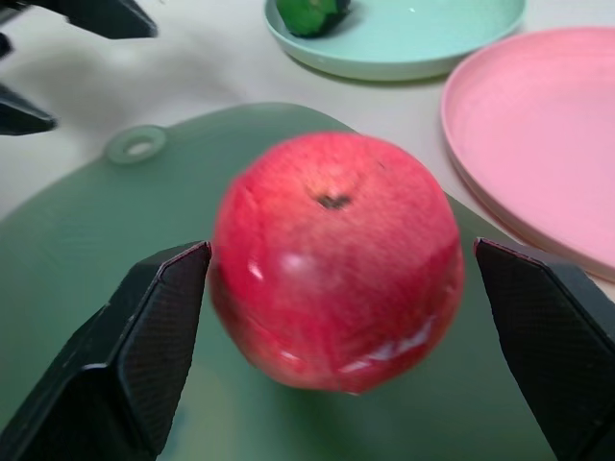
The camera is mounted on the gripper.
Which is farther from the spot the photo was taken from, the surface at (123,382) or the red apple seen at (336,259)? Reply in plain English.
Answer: As for the surface at (123,382) and the red apple seen at (336,259), the farther away is the red apple seen at (336,259).
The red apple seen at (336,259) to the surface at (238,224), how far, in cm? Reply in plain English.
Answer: The distance separating the red apple seen at (336,259) and the surface at (238,224) is roughly 2.7 centimetres.
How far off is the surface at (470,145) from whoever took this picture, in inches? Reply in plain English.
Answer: The camera sees the surface at (470,145) at a depth of 7.9 inches.
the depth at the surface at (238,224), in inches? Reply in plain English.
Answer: Seen from the camera, the surface at (238,224) lies at a depth of 3.6 inches.
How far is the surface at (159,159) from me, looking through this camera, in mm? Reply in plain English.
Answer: The surface at (159,159) has a depth from the camera of 214 millimetres.
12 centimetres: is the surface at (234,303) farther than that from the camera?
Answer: No
